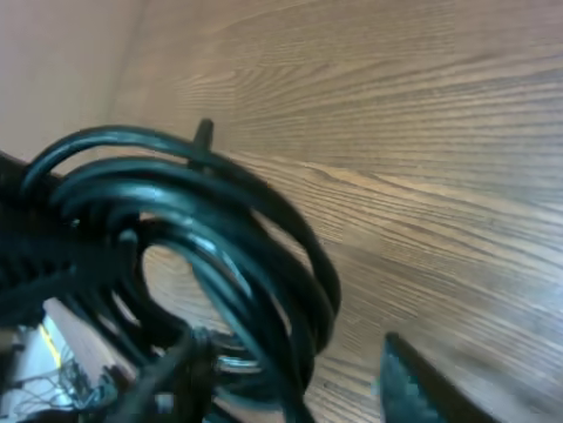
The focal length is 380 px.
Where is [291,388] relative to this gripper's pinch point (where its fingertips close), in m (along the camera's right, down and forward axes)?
(-0.002, 0.011, 0.003)

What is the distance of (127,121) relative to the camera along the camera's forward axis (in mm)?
822

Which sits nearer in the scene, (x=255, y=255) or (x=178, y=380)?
(x=178, y=380)

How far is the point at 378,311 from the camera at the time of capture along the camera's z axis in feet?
1.076

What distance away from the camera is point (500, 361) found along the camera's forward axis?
0.256 m

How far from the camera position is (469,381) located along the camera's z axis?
0.874ft

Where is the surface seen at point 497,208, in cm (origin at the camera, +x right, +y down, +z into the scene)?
(16.4, -0.2, 27.9)

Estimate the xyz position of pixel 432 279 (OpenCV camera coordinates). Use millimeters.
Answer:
(122, 55, 302)

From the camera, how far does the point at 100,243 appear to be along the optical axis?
107 millimetres

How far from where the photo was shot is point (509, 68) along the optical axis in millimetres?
296

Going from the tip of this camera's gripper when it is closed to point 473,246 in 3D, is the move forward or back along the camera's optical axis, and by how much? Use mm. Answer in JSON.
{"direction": "forward", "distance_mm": 191}

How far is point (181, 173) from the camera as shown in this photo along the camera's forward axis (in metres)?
0.094

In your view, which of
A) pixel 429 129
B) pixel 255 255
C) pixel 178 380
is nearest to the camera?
pixel 178 380

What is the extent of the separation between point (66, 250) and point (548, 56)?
13.37 inches

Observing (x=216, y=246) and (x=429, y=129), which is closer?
(x=216, y=246)

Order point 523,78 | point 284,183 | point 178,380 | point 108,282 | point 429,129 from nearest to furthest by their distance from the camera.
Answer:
point 178,380, point 108,282, point 523,78, point 429,129, point 284,183

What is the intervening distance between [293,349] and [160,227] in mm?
48

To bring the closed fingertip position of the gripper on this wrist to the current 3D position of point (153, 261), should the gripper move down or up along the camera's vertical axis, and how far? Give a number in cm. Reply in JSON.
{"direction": "down", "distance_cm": 4.4}

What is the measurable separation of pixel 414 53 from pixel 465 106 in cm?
8.4

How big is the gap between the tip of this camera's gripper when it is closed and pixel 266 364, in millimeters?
10

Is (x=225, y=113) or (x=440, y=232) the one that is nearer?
(x=440, y=232)

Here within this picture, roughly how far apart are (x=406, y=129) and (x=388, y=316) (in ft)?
0.558

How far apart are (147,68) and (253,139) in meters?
0.447

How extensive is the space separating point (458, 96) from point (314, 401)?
0.303 m

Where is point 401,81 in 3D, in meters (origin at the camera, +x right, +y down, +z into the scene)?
(0.118, -0.127, 0.366)

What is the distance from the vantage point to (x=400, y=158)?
0.347m

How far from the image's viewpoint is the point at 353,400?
32.5 cm
